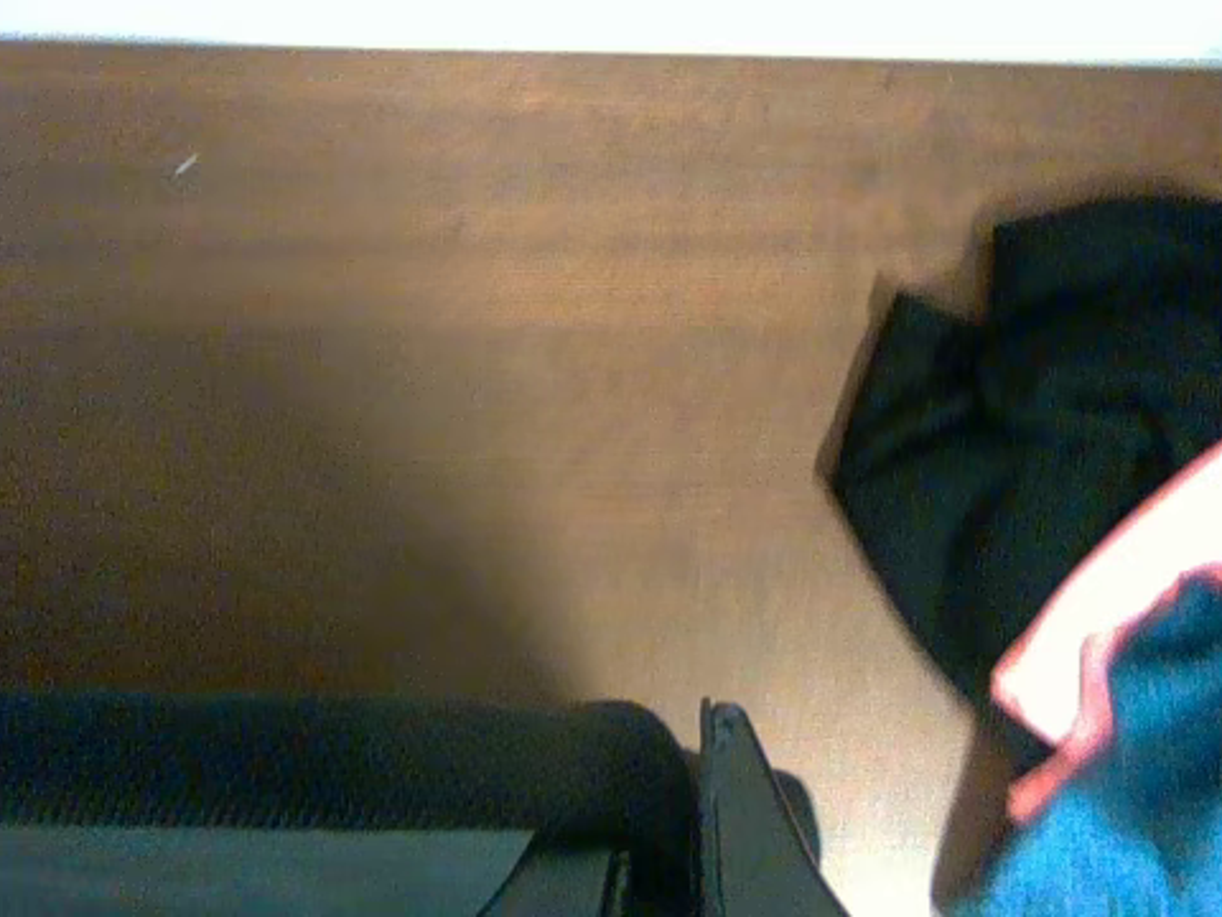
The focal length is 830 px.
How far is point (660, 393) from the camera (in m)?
0.40
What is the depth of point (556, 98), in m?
0.42
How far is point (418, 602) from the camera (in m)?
0.37
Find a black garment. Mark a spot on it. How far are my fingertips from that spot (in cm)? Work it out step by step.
Where the fingertips would meet: at (640, 759), depth ≈ 9.5 cm
Black garment: at (1032, 416), depth ≈ 35.3 cm
Forward = object depth - fingertip depth = 35.3 - 9.5 = 25.8 cm
Right of the fingertips ≈ 16.8 cm
Down from the fingertips ≈ -5.2 cm
Straight-line distance = √(forward² + right² + down²) = √(25.8² + 16.8² + (-5.2)²) = 31.2 cm
